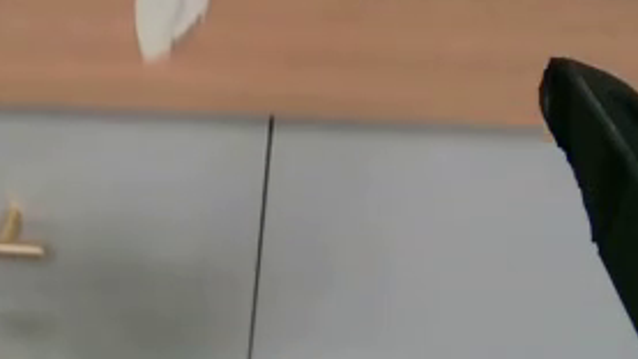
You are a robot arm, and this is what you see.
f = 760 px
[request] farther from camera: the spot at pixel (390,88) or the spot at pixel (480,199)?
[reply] The spot at pixel (480,199).
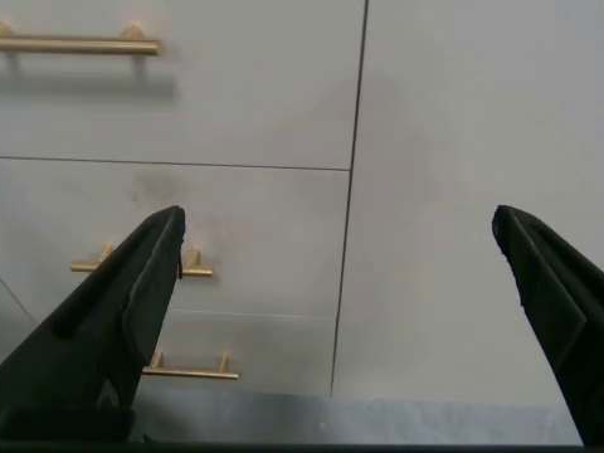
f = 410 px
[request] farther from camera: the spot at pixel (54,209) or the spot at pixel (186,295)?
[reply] The spot at pixel (186,295).
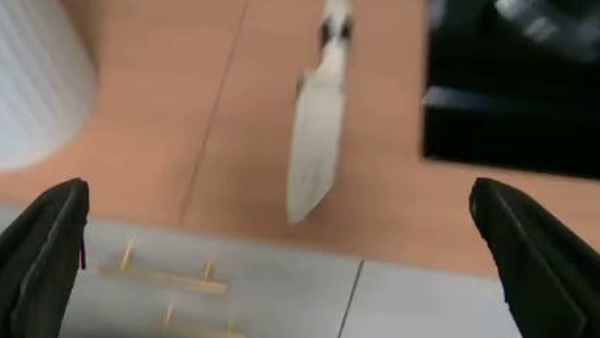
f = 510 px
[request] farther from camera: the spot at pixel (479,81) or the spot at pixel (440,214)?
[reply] The spot at pixel (479,81).
